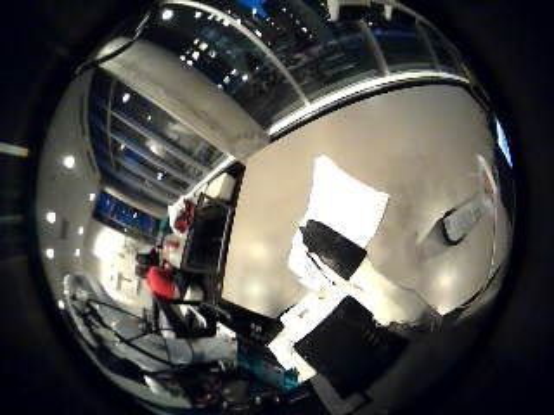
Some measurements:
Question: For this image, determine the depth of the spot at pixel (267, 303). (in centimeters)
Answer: Roughly 39.9 cm.

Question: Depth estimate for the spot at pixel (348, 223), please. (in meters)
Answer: Depth: 0.346 m.

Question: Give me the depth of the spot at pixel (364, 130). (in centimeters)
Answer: Somewhere near 45.3 cm.

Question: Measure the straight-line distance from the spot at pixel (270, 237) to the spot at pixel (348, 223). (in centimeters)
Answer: It comes to 30.3 cm.

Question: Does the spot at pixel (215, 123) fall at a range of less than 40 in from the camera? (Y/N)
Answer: N

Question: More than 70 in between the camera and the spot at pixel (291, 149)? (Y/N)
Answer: N

